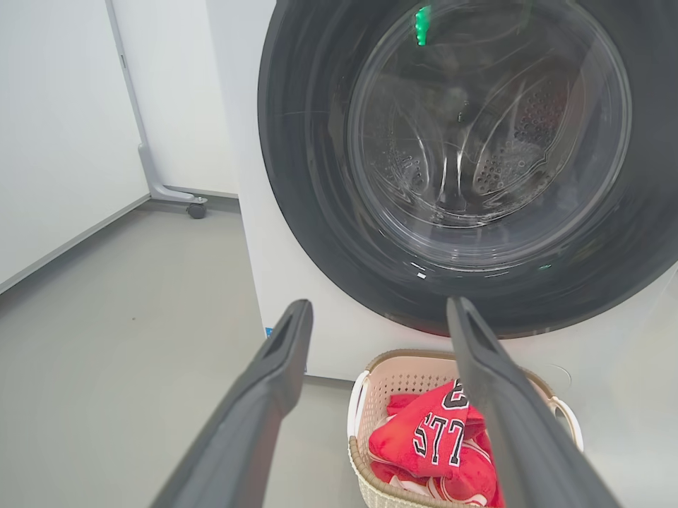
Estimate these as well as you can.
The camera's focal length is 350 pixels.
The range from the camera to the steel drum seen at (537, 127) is 14.8 in.
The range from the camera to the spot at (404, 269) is 17.8 in.
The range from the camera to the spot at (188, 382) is 26.0 in.
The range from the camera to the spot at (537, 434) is 2.4 in.
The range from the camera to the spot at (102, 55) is 32.6 in.
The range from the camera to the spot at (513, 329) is 17.1 in.
